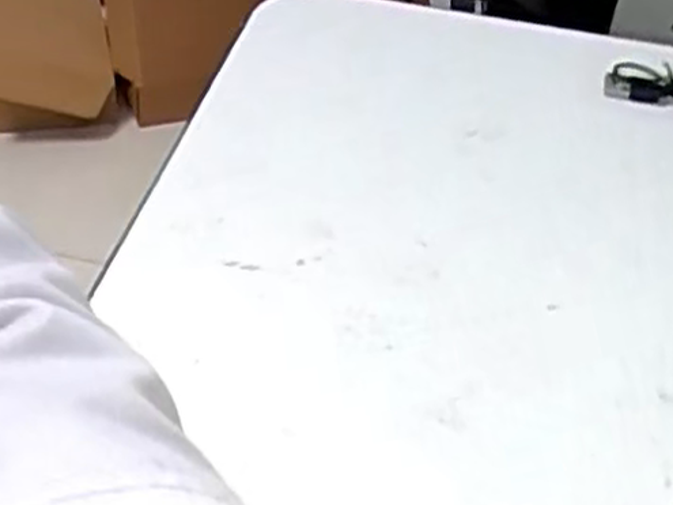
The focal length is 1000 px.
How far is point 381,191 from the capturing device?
0.421 meters

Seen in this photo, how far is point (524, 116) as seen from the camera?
0.474 m

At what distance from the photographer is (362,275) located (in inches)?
14.86

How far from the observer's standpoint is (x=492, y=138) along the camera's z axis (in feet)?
1.510

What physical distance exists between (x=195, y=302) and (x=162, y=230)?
0.118ft

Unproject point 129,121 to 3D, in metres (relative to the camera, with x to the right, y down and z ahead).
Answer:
(-0.337, -0.212, 1.596)

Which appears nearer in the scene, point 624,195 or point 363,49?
point 624,195

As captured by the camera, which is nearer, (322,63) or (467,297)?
(467,297)

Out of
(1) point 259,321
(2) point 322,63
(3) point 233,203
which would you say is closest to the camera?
(1) point 259,321

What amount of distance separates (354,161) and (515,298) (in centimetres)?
9.6

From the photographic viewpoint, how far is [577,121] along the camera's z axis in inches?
18.93

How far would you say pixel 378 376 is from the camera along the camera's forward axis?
35.0cm

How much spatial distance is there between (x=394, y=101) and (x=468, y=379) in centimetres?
16.4

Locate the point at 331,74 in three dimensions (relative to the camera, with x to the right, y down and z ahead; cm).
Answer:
(-0.3, -8.8, 49.0)

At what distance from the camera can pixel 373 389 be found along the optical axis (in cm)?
35.0

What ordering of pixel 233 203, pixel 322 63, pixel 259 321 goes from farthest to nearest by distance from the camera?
pixel 322 63 → pixel 233 203 → pixel 259 321

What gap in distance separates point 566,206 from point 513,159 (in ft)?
0.113

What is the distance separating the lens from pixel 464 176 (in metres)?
0.440

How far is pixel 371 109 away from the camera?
1.513 ft

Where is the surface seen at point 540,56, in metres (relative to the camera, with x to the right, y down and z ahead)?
(0.107, -0.103, 0.524)

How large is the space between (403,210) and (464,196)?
0.106ft

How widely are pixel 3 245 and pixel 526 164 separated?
0.287 m
